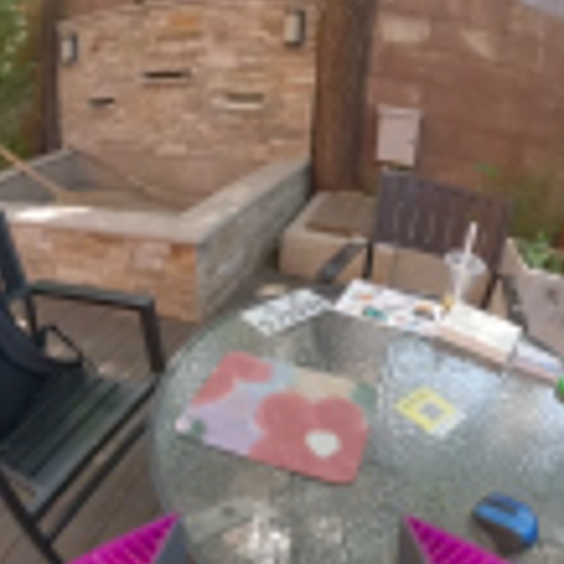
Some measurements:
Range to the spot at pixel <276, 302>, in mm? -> About 908 millimetres
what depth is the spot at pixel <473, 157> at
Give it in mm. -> About 3314 millimetres
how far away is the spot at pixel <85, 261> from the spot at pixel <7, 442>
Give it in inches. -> About 57.7 inches
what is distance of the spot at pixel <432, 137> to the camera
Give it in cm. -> About 335.0 centimetres
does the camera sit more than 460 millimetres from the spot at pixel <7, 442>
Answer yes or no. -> Yes
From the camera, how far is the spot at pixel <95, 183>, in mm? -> About 4121 millimetres
